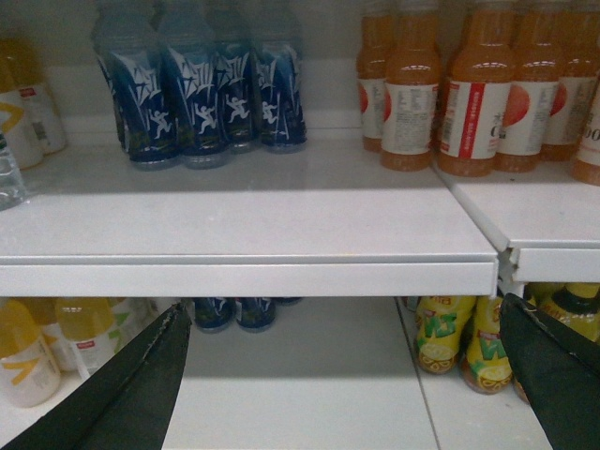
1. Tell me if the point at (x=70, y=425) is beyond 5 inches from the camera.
No
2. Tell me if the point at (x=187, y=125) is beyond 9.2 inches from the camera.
Yes
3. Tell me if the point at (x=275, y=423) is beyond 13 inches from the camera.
Yes
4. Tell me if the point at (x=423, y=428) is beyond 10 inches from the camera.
Yes
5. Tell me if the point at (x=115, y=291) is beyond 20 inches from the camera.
No
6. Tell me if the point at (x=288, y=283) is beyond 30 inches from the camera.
No
